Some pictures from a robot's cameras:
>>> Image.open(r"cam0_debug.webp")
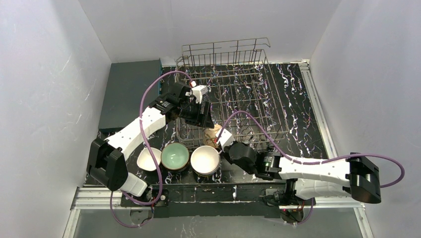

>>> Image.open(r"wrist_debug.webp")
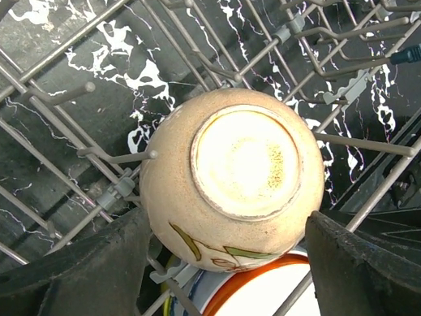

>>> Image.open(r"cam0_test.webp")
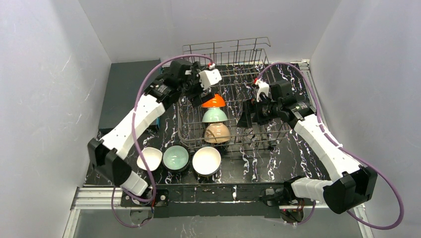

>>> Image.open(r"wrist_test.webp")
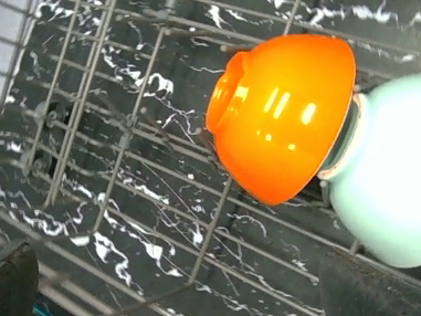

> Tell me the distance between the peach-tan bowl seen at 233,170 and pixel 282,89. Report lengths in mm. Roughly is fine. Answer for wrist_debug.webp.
approximately 193 mm
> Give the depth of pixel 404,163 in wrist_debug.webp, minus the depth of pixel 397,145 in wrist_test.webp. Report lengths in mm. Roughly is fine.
-55 mm
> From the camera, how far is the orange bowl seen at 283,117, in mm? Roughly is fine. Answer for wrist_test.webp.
approximately 276 mm
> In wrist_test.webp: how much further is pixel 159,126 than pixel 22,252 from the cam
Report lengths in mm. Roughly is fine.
approximately 328 mm
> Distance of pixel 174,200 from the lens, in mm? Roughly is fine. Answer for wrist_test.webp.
approximately 448 mm
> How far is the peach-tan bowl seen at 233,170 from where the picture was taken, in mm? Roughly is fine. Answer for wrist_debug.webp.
approximately 173 mm
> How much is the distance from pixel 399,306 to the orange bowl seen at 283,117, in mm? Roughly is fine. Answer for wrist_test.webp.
approximately 188 mm
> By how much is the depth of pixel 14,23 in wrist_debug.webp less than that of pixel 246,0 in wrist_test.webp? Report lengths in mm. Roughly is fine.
201 mm
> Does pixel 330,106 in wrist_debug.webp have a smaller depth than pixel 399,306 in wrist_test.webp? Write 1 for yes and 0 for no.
0
